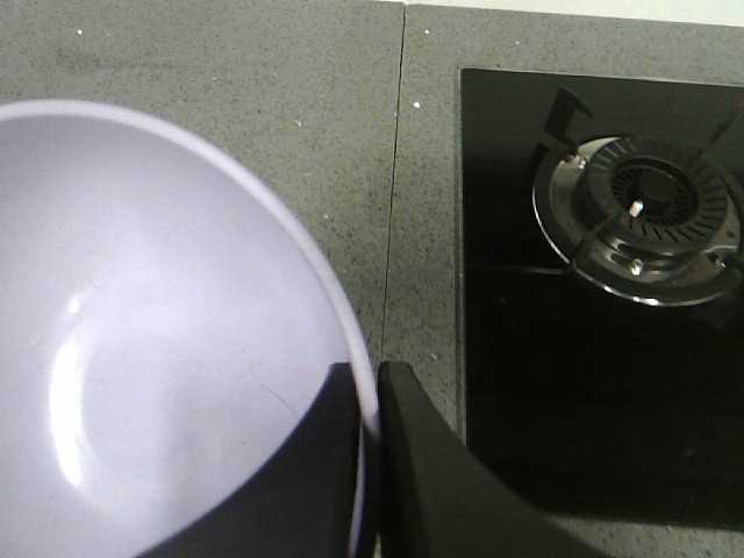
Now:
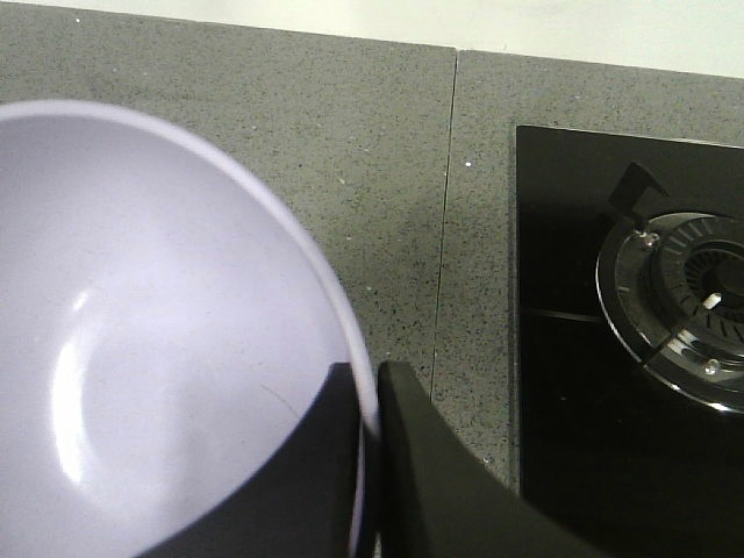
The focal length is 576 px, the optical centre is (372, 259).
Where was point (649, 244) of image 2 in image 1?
[580, 167]
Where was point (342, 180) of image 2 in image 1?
[299, 123]
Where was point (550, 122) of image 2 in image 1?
[492, 65]
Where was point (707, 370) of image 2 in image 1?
[633, 270]
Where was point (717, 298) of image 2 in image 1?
[639, 205]
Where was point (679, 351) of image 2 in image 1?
[608, 257]
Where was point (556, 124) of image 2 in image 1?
[497, 67]
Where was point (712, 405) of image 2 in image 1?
[636, 298]
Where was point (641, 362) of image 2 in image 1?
[570, 263]
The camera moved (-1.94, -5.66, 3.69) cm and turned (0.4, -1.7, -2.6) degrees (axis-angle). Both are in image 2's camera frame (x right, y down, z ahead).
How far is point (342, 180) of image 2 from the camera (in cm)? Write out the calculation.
In image 1: (299, 123)
Lens distortion: small
With the camera's turn undone = (299, 123) rotated by (-0.4, 1.7, 2.6) degrees = (323, 125)
Disparity in y = 125 − 180 = -55 px
Pixels from centre = 125 − 259 = -134 px
Depth = (focal length × move down − pixels from centre × move ahead) ÷ disparity = (576 × (-5.66) − (-134) × 3.69) ÷ (-55) = (-3260.16 − (-494.46)) ÷ (-55) = -2765.7 ÷ (-55) = 50.3 cm
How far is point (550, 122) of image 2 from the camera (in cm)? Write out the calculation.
In image 1: (492, 65)
Lens distortion: small
With the camera's turn undone = (492, 65) rotated by (-0.4, 1.7, 2.6) degrees = (518, 74)
Disparity in y = 74 − 122 = -48 px
Pixels from centre = 74 − 259 = -185 px
Depth = (focal length × move down − pixels from centre × move ahead) ÷ disparity = (576 × (-5.66) − (-185) × 3.69) ÷ (-48) = (-3260.16 − (-682.65)) ÷ (-48) = -2577.51 ÷ (-48) = 53.7 cm
